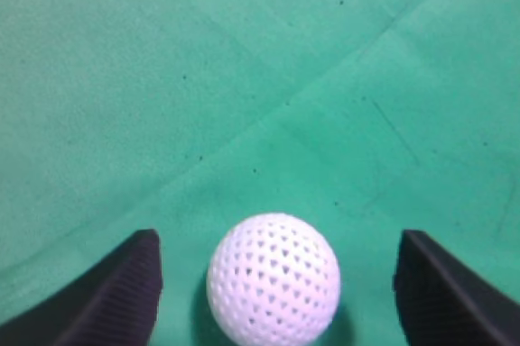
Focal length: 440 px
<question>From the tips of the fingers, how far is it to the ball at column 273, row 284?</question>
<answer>0.6 cm</answer>
